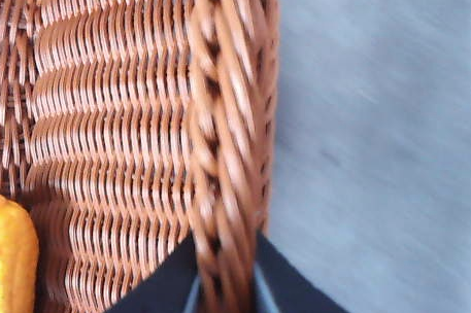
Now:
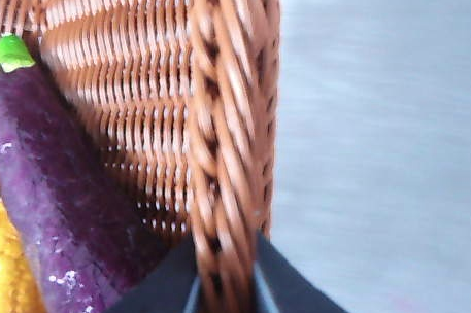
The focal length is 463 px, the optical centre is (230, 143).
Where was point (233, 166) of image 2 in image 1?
moved
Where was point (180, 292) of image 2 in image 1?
on the gripper
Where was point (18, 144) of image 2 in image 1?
moved
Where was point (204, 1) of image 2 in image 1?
moved
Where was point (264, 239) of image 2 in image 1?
on the gripper
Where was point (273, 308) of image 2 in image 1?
on the gripper
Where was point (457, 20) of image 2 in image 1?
out of view
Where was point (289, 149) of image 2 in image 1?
out of view
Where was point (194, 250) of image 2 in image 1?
on the gripper
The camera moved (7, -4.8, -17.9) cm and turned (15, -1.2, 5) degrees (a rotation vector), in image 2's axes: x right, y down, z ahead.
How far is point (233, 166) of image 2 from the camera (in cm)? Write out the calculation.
Match in image 1: it moved, so can't triangulate
Estimated depth ≈ 9.6 cm
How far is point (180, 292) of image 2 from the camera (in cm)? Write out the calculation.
Match in image 1: it moves with the camera, so can't triangulate
Estimated depth ≈ 8.9 cm
